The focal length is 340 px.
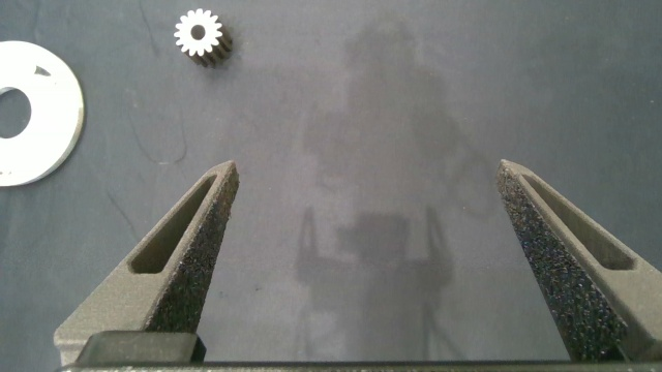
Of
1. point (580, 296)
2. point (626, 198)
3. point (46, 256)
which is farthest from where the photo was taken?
point (46, 256)

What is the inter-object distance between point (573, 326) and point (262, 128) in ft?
0.872

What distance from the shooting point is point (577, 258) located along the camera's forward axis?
0.264 ft

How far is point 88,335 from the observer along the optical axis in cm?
6.5

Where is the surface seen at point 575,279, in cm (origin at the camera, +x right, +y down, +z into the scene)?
(5.8, 2.3, 8.1)

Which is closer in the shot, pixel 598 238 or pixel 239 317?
pixel 598 238

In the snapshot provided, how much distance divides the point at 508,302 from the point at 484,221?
2.69 inches

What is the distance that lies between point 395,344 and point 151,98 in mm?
310

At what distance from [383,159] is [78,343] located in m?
0.250

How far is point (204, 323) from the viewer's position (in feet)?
0.958

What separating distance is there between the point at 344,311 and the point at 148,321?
235mm

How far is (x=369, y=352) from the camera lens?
280mm

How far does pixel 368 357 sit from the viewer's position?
0.279m

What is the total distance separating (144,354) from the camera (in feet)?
0.202

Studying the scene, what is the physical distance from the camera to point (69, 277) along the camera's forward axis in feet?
1.001

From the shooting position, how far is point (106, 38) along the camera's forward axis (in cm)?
31.9

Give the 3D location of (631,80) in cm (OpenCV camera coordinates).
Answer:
(24.8, -8.9, 27.9)

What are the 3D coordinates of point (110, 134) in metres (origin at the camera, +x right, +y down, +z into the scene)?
(-0.211, -0.049, 0.312)

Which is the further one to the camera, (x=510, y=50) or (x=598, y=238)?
(x=510, y=50)

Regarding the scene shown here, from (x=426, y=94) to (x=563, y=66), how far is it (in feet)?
0.386

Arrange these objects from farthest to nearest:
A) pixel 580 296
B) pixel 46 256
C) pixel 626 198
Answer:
pixel 46 256 → pixel 626 198 → pixel 580 296

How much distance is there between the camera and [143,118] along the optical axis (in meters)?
0.310
